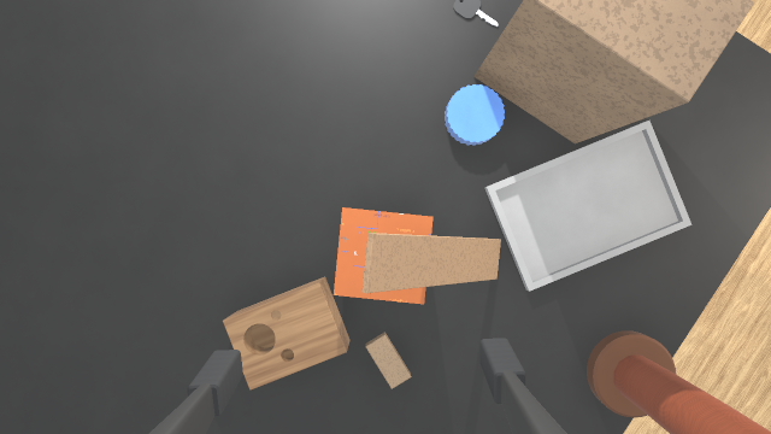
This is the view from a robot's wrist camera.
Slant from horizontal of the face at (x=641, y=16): 0°
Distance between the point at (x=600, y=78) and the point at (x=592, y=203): 0.196 m
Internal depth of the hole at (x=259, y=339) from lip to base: 0.029 m
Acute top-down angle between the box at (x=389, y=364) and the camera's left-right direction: 58°
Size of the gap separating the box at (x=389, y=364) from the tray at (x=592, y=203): 0.158 m
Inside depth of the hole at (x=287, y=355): 0.014 m
